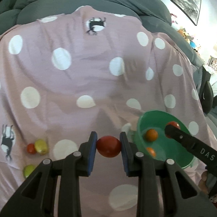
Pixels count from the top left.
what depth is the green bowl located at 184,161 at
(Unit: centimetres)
21.0 centimetres
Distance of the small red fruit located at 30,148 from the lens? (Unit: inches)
7.5 inches
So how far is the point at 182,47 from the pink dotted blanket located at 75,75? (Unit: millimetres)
901 millimetres
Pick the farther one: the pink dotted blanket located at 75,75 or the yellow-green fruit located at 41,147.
the pink dotted blanket
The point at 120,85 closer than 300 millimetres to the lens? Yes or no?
no
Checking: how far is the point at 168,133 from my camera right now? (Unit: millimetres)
145 millimetres
